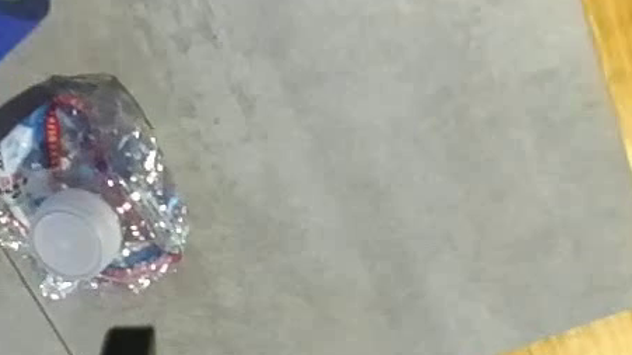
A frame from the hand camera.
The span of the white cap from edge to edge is one inch.
